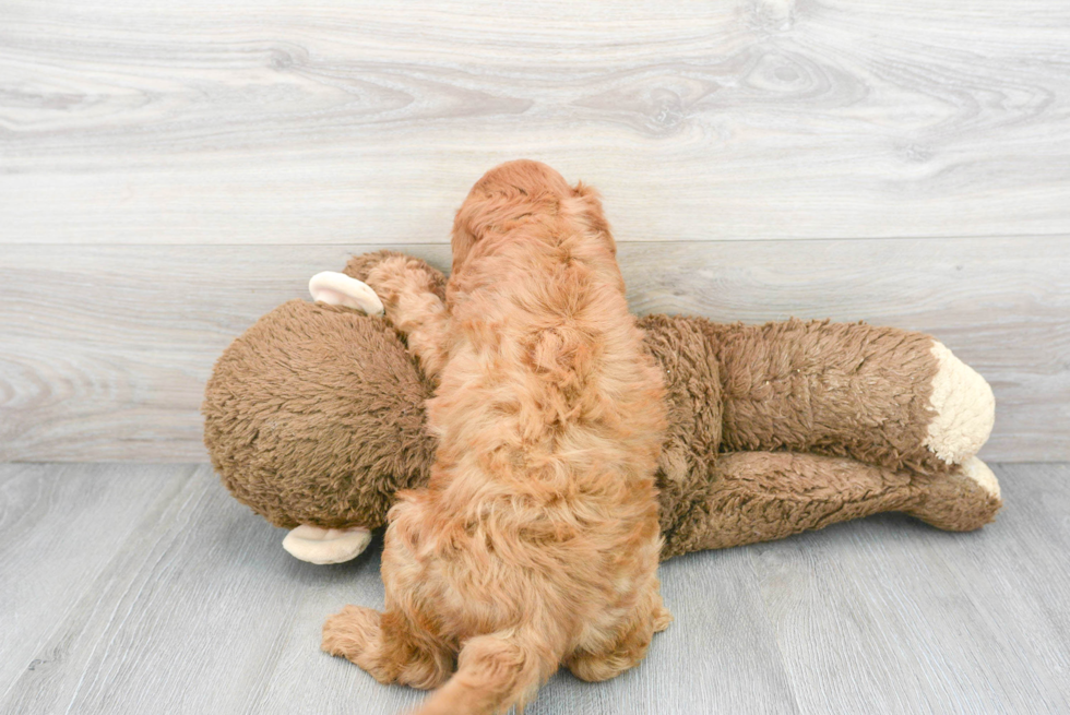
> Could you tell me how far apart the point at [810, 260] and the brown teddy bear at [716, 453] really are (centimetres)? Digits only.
14.6
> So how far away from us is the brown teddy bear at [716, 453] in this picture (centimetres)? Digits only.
62.2
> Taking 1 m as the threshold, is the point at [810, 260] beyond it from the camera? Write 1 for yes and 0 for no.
0
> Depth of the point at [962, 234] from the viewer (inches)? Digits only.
25.7
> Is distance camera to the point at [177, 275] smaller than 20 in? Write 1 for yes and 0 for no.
0
